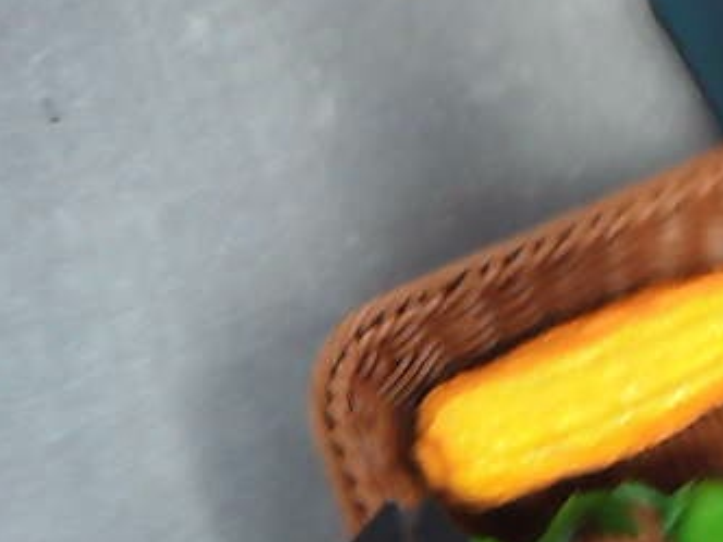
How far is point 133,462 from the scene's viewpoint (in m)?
0.399

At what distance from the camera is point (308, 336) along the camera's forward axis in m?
0.404

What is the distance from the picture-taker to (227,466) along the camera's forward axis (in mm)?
390

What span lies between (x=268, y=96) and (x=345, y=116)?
39mm

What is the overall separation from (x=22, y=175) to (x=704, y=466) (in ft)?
1.064

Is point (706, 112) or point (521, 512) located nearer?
point (521, 512)

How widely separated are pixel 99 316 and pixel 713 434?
25.4 cm

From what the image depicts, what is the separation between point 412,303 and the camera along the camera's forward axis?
0.327 metres

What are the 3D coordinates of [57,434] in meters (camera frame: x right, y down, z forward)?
(-0.123, 0.067, 0.411)

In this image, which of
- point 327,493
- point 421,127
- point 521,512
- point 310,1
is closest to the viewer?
point 521,512

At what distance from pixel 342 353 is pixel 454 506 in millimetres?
63

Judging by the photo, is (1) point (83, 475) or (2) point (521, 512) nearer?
(2) point (521, 512)

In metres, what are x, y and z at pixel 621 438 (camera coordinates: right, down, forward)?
(0.083, 0.053, 0.310)

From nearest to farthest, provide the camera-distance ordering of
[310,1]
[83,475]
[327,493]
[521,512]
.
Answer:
[521,512] < [327,493] < [83,475] < [310,1]

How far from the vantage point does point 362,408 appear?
32.1 centimetres

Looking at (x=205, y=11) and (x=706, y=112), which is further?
(x=205, y=11)

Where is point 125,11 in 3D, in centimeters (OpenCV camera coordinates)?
(-11.5, -12.7, 49.6)

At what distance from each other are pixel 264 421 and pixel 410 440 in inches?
3.11

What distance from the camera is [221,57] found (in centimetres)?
47.1

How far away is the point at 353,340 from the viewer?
32.6 cm

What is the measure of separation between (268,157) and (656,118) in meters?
0.168

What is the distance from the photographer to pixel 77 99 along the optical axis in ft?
1.575

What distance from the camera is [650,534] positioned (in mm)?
331
